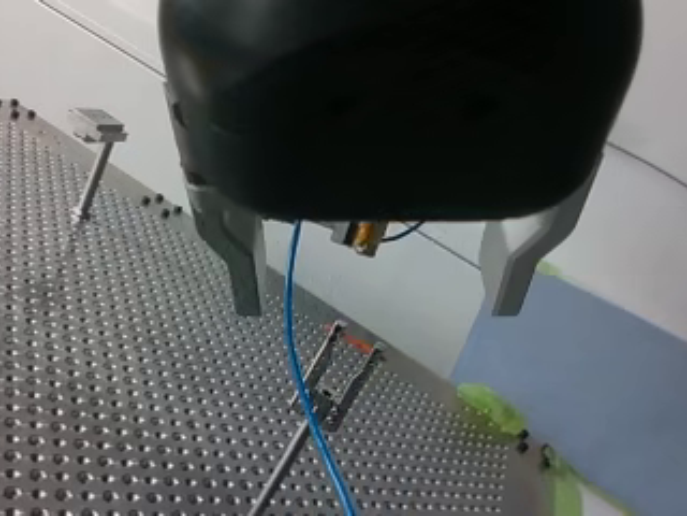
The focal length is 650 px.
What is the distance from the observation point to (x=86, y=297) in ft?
1.861

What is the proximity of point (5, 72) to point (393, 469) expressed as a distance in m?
1.301

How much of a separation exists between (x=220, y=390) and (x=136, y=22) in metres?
1.046

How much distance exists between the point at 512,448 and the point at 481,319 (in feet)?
1.041

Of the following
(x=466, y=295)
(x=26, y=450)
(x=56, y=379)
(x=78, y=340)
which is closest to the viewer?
(x=26, y=450)

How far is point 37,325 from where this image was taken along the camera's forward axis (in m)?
0.502

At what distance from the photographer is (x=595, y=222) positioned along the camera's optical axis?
133.0 cm

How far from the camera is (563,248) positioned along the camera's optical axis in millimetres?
1357

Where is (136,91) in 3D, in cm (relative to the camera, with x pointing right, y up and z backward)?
(-42.1, 33.8, -132.9)

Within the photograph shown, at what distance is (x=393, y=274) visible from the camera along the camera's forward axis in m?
1.244

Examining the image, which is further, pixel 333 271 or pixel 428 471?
pixel 333 271

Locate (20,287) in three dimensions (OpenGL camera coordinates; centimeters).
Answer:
(-26.7, -2.4, -53.3)

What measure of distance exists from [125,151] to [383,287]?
0.615m

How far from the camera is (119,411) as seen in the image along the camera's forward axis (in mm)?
464

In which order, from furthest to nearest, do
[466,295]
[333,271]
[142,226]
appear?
[333,271] → [466,295] → [142,226]

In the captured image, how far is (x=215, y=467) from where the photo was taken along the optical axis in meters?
0.463

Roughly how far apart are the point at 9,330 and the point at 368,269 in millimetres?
829

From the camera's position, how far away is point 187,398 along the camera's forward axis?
514 mm

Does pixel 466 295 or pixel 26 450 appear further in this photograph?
pixel 466 295

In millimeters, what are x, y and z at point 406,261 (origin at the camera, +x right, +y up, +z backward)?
(119, -6, -1229)

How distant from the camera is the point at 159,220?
2.553ft

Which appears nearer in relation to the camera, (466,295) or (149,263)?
(149,263)

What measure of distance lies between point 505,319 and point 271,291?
43.5cm
